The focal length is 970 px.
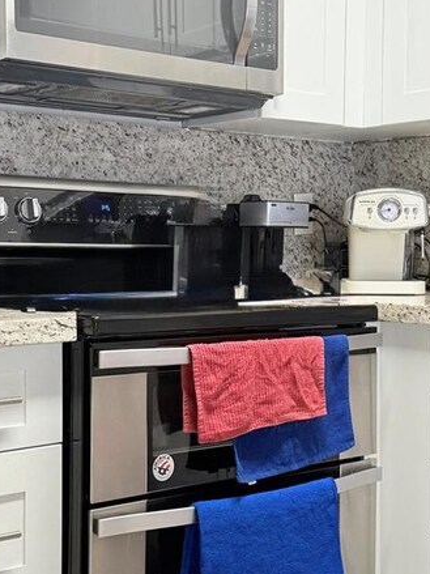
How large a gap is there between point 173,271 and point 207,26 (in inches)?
23.9

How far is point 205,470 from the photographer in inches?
75.2

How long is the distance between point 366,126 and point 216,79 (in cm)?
63

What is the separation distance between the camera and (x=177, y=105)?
2.47 metres

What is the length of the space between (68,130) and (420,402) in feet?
3.59

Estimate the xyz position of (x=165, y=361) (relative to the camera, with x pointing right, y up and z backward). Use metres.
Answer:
(-0.09, -0.14, -1.80)

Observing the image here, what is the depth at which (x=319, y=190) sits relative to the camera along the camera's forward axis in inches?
119

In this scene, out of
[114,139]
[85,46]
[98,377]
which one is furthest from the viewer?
[114,139]

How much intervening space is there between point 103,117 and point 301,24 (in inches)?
23.0

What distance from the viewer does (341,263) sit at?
2.95 m

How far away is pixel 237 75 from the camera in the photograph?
2337 mm

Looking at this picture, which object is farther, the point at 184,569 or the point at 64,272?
the point at 64,272

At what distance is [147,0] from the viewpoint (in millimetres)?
2189

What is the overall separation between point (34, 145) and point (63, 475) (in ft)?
3.05

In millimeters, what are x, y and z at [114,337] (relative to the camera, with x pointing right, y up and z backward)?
(-185, -93, -1766)

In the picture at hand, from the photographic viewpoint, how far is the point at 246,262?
2.58m

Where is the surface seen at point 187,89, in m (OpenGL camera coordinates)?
(-0.07, 0.47, -2.30)

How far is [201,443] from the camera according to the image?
1872 millimetres

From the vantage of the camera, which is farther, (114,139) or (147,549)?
(114,139)

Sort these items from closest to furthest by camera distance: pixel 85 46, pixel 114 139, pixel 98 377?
pixel 98 377, pixel 85 46, pixel 114 139

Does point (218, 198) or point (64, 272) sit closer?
point (64, 272)

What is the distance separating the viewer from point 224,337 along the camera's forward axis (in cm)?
192

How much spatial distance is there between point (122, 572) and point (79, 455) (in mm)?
233
